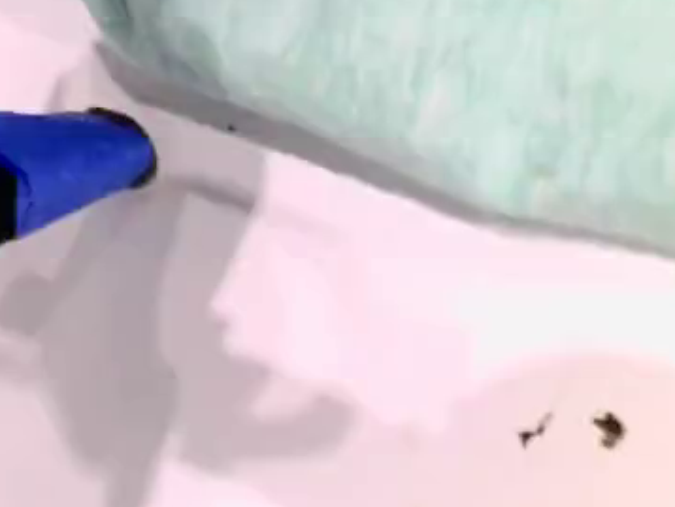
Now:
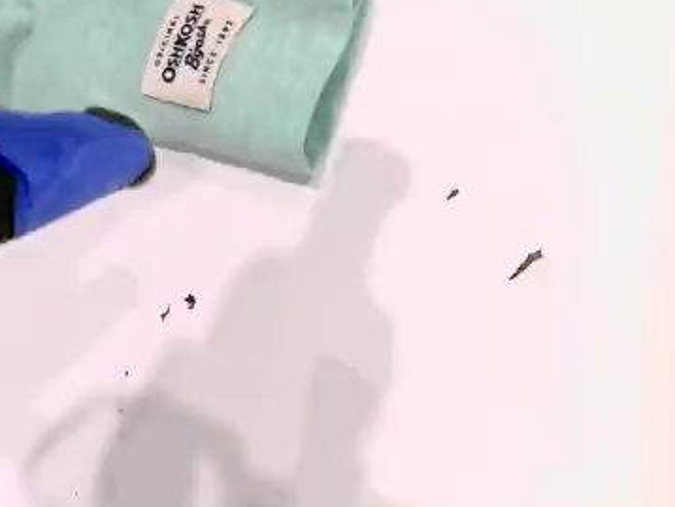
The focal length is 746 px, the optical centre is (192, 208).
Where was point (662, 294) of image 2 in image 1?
out of view
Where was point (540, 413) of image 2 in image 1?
out of view
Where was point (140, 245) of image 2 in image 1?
[496, 232]
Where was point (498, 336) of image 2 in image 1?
out of view
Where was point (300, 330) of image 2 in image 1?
out of view
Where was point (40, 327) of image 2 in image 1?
[188, 328]
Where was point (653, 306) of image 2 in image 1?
out of view
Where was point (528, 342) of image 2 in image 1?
out of view
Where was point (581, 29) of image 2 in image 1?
out of view
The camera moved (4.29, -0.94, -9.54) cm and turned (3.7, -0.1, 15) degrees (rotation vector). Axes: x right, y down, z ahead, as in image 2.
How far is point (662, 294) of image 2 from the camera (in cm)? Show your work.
Same point in image 1: out of view, so can't triangulate
Depth ≈ 11.0 cm
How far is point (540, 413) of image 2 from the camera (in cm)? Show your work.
Same point in image 1: out of view, so can't triangulate
Depth ≈ 11.9 cm
